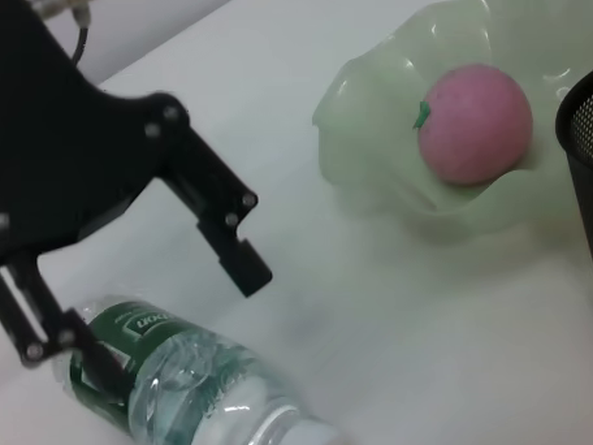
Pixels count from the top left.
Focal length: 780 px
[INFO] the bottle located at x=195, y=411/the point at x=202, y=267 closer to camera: bottle located at x=195, y=411
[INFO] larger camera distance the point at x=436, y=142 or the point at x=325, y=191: point at x=325, y=191
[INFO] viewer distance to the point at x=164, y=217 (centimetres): 55.7
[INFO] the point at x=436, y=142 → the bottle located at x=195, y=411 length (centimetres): 19.3
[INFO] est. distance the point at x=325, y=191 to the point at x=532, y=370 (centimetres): 20.3
